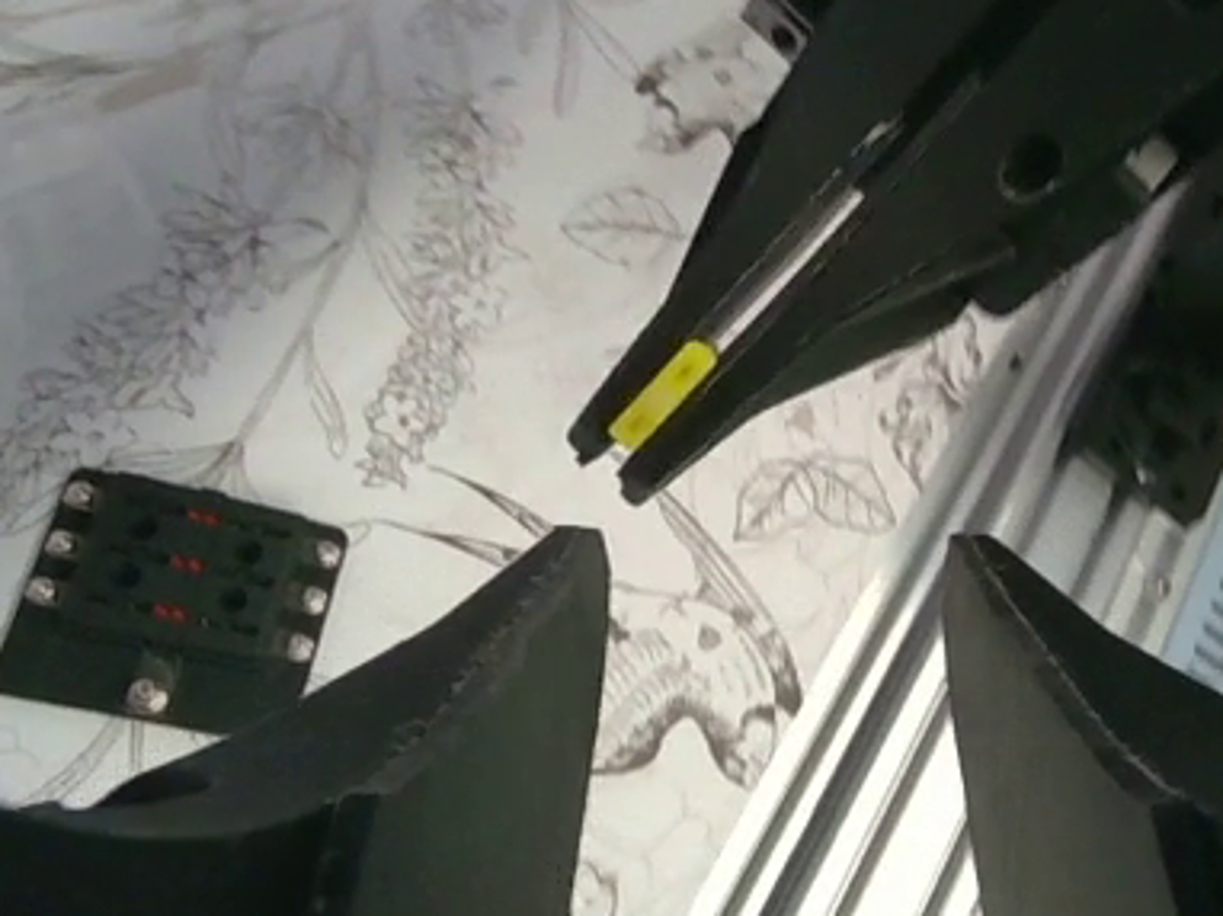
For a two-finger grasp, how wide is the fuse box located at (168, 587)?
3.4 in

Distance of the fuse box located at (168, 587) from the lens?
14.6 in

